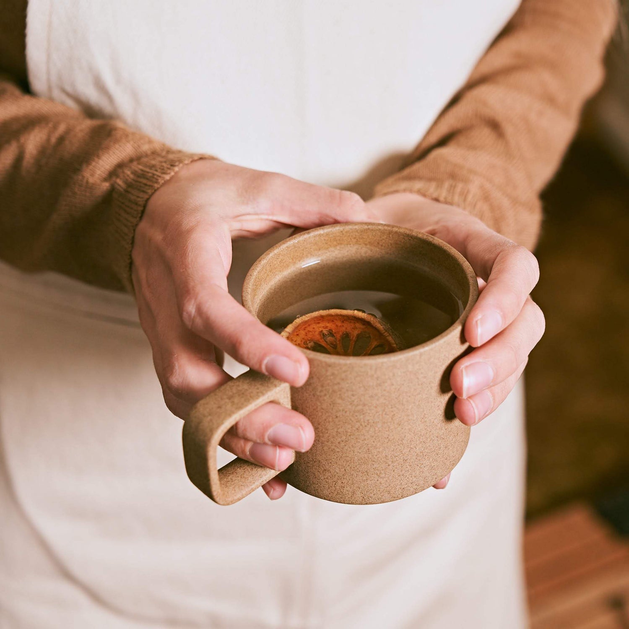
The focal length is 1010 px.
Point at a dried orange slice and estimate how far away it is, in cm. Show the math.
Position in the image: (342, 334)
Opposite edges: (285, 329), (398, 340)
Apparent size = sqrt((398 - 285)^2 + (340 - 329)^2) = 114 px
Physical size ≈ 4.3 cm
Depth = focal length * physical size / apparent size = 1010 * 4.3 / 114 = 38.1 cm
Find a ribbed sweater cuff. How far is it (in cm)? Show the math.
Position in the image: (136, 200)
Opposite edges: (114, 270), (163, 151)
Apparent size = sqrt((163 - 114)^2 + (270 - 151)^2) = 129 px
Physical size ≈ 5.4 cm
Depth = focal length * physical size / apparent size = 1010 * 5.4 / 129 = 42.3 cm
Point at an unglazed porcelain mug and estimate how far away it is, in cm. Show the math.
Position in the image: (346, 392)
Opposite edges: (294, 485), (417, 233)
Apparent size = sqrt((417 - 294)^2 + (485 - 233)^2) = 280 px
Physical size ≈ 10.0 cm
Depth = focal length * physical size / apparent size = 1010 * 10.0 / 280 = 36.1 cm
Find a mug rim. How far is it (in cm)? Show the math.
Position in the image: (389, 230)
Opposite edges: (248, 271), (474, 303)
Apparent size = sqrt((474 - 248)^2 + (303 - 271)^2) = 228 px
Physical size ≈ 8.3 cm
Depth = focal length * physical size / apparent size = 1010 * 8.3 / 228 = 36.8 cm
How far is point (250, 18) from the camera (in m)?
0.43
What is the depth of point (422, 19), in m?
0.46
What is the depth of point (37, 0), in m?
0.42
